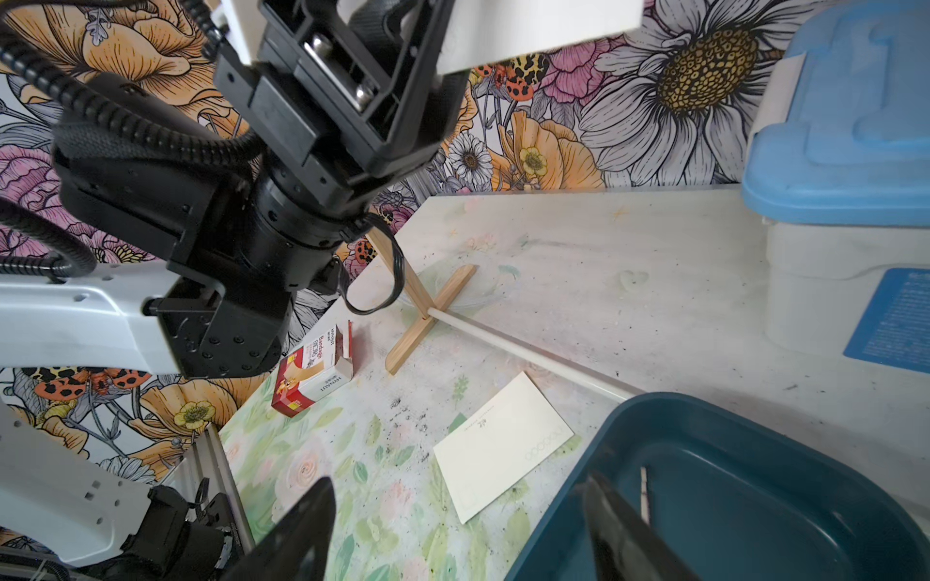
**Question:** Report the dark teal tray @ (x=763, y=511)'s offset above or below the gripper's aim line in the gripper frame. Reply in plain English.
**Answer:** 14.6 cm down relative to the gripper axis.

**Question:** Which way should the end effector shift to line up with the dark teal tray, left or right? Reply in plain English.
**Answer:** The answer is right.

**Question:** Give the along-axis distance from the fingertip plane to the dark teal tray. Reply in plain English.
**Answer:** Around 8.9 cm to go.

